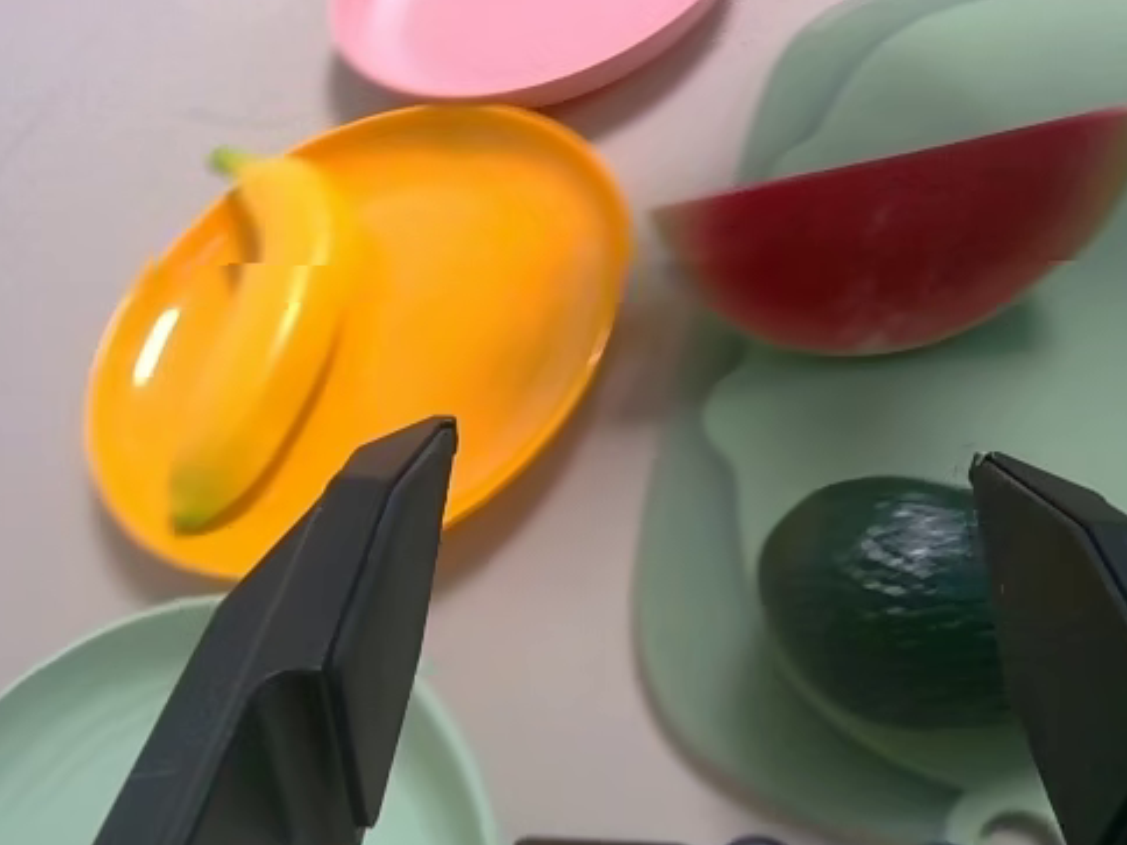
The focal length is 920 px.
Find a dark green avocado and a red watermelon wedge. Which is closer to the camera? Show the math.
Dark green avocado: at (874, 583), depth ≈ 18.1 cm
Red watermelon wedge: at (874, 257), depth ≈ 23.9 cm
Comparison: 18.1 < 23.9
Closer: dark green avocado
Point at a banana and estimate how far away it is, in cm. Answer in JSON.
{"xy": [261, 368], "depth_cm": 31.7}
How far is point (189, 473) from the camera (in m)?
0.312
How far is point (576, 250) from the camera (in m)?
0.332
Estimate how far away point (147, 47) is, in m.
0.508
